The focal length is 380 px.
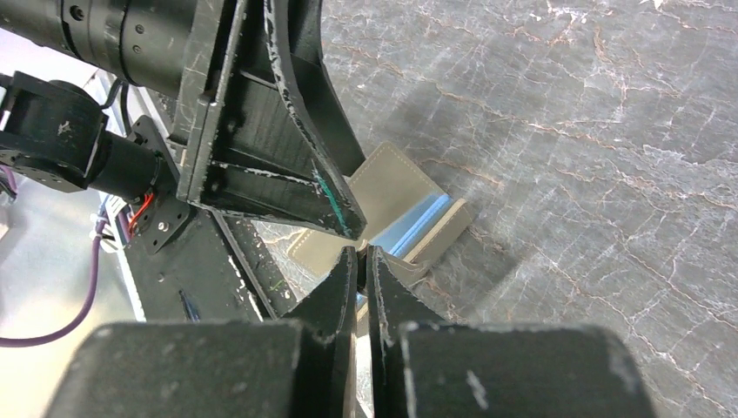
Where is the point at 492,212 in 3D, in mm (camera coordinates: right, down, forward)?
(85, 2, 254)

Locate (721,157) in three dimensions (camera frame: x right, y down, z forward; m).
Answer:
(0.196, -0.030, 0.207)

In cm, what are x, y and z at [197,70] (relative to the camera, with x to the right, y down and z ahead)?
(-6.9, -5.7, 15.3)

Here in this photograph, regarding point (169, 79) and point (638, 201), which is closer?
point (169, 79)

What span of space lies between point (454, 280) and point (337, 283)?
167 millimetres

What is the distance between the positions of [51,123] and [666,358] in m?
0.468

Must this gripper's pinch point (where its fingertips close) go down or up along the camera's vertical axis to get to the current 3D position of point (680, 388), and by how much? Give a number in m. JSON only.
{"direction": "down", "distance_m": 0.072}

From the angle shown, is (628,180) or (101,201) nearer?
(628,180)

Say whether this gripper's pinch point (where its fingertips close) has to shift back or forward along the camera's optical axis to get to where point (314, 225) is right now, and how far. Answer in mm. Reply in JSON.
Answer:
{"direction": "forward", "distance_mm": 35}

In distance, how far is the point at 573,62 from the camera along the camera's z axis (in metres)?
0.259

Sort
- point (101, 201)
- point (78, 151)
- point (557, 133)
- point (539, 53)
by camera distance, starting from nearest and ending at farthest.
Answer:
point (557, 133) < point (539, 53) < point (78, 151) < point (101, 201)

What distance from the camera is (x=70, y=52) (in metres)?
0.172

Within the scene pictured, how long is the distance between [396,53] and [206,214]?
0.242 metres

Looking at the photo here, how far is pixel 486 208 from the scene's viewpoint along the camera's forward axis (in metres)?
0.257

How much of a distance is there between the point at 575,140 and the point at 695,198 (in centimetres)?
7.1

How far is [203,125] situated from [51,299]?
18.81 inches

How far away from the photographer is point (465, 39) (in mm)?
305

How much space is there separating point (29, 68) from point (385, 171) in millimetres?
621

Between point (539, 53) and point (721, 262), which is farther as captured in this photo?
point (539, 53)

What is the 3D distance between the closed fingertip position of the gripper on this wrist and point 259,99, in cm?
7.6

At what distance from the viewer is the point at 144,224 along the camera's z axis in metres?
0.411

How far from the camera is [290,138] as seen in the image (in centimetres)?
16.3

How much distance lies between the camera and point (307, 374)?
39mm

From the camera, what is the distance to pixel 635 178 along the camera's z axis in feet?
0.728

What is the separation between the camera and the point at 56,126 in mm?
321

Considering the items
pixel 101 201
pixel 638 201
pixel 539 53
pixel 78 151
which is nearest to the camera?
pixel 638 201

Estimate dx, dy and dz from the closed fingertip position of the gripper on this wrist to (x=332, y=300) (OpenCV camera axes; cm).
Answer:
(-0.7, 0.4, -6.0)
